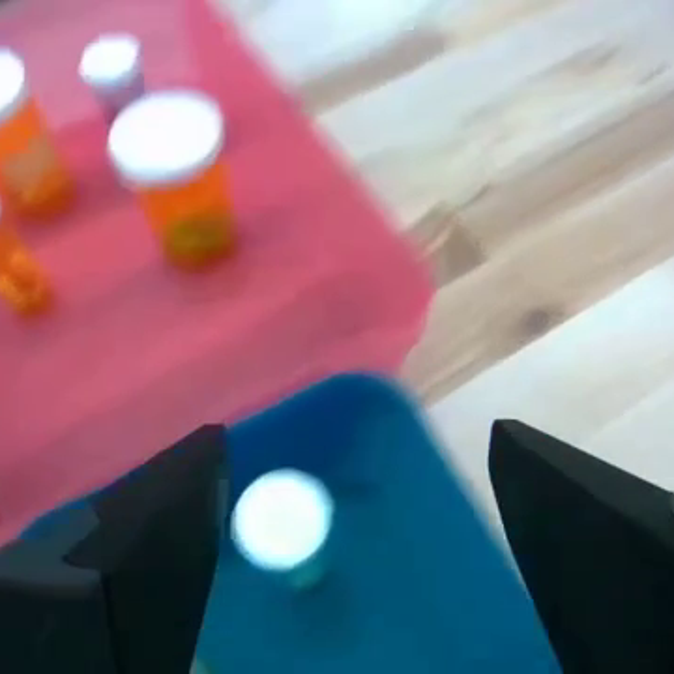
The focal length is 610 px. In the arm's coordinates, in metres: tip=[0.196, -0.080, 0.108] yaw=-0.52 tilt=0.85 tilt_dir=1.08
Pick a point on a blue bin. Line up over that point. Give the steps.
Blue bin: at (283, 521)
Spot straight below the gripper: (342, 565)
Gap right in the image ≈ -0.017 m
Gap up in the image ≈ 0.002 m
Image right, in the arm's axes = (cos(yaw), sin(yaw)) = (cos(-0.52), sin(-0.52)) = (0.868, -0.497)
Image up, in the arm's axes = (-sin(yaw), cos(yaw)) = (0.497, 0.868)
Move = gap right × image right + gap up × image up = -0.017 × (0.868, -0.497) + 0.002 × (0.497, 0.868) = (-0.014, 0.010) m
New position = tip + move = (0.196, -0.080) + (-0.014, 0.010) = (0.182, -0.070) m
Length of the move = √((-0.014)² + 0.010²) = 0.017 m
Lined up before moving (within 0.02 m)? 0.017 < 0.02, so yes
